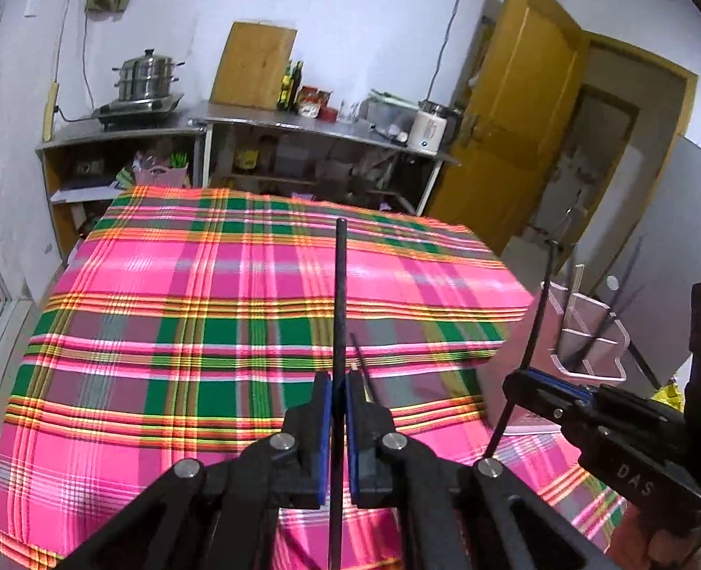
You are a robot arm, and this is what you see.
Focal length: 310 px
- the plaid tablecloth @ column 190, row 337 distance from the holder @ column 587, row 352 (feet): 1.4
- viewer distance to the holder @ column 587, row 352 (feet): 0.8
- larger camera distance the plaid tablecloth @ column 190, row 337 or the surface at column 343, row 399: plaid tablecloth @ column 190, row 337
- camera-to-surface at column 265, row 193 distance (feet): 5.0
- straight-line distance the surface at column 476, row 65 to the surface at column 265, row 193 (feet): 4.4
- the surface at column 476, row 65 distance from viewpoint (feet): 4.0
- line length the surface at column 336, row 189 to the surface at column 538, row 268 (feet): 7.3
